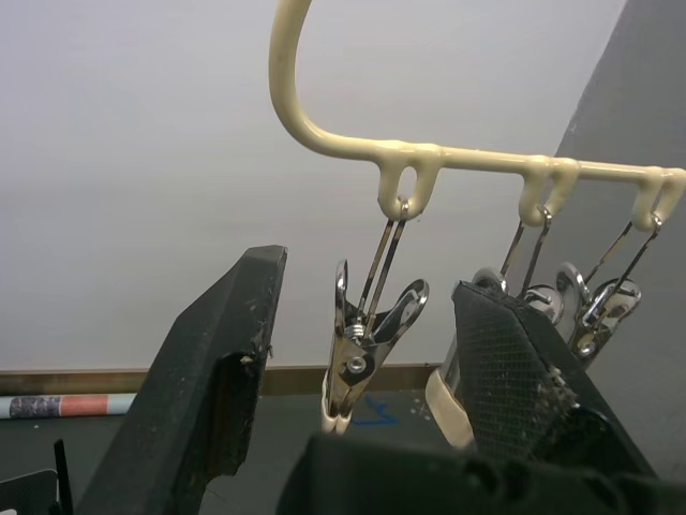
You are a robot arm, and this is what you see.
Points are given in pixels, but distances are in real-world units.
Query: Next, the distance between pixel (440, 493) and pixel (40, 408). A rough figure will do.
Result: roughly 113cm
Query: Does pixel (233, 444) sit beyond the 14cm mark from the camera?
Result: no
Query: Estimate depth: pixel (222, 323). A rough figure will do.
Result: Roughly 7cm.
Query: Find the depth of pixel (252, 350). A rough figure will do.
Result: The depth is 6cm.
